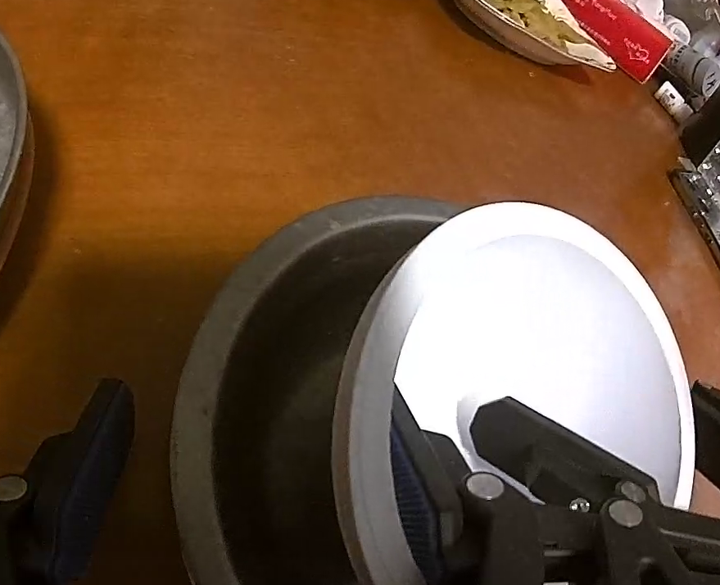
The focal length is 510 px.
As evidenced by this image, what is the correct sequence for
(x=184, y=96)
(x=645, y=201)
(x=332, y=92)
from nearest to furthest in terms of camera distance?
(x=184, y=96) → (x=332, y=92) → (x=645, y=201)

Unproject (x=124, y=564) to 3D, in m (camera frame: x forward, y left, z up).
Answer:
(0.106, 0.056, -0.072)

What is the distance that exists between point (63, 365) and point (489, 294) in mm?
119

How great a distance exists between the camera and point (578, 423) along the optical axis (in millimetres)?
140

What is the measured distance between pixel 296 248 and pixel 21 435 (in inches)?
3.54

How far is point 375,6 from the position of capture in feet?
1.016

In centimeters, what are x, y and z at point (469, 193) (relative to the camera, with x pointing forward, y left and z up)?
(23.5, -5.4, 4.6)

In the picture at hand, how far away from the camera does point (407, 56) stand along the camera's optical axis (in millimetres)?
284

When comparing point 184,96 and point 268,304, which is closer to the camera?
point 268,304

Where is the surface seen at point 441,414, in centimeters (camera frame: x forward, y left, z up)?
(13.6, -2.3, -3.3)

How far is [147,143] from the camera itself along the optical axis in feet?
0.570

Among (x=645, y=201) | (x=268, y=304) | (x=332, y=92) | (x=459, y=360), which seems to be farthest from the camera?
(x=645, y=201)

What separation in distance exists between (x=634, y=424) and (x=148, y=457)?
13.9 centimetres

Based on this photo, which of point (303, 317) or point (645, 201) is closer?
point (303, 317)

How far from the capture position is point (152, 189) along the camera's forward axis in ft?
0.539

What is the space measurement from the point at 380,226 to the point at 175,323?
0.229ft

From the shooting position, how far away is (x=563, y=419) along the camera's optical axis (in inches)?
5.61

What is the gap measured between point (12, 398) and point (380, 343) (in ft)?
0.334

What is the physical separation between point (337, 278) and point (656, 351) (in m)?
0.095

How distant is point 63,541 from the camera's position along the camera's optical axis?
0.063 metres

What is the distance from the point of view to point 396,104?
0.250 metres

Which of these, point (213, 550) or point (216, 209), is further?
point (216, 209)

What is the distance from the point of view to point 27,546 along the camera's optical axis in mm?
59
